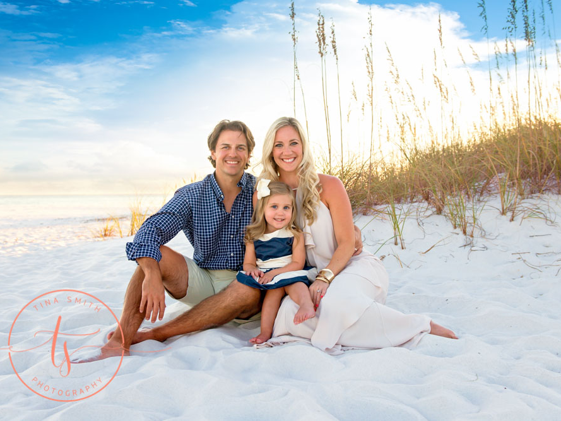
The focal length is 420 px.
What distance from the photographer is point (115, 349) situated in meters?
2.21

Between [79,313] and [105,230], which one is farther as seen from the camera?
[105,230]

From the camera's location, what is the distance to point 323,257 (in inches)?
107

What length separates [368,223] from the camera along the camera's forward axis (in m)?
4.69

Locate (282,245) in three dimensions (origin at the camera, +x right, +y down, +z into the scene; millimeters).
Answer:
(12, 215, 2602)

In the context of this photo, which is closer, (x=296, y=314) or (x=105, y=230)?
(x=296, y=314)

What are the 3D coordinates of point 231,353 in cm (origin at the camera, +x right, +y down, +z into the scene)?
(-25, 74, 217)

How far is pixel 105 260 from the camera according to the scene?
4.99 metres

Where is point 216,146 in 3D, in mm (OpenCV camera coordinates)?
(-446, -442, 2909)

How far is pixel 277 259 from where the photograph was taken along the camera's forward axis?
2596 mm

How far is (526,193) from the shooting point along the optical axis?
461 cm

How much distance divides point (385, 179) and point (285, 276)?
3.07 m

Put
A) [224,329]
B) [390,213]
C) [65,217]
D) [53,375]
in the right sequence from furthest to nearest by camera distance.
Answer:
1. [65,217]
2. [390,213]
3. [224,329]
4. [53,375]

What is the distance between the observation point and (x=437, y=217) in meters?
4.73

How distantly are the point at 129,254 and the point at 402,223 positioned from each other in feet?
10.5

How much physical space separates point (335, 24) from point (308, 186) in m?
2.86

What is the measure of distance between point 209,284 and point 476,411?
1.72 meters

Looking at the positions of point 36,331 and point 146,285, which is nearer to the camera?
point 146,285

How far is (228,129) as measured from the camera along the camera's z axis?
2.85 metres

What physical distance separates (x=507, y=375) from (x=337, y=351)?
30.8 inches

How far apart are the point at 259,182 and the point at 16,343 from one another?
5.74 feet

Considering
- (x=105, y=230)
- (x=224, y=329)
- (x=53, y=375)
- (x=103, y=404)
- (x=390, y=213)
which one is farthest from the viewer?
(x=105, y=230)

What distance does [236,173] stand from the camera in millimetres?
2814
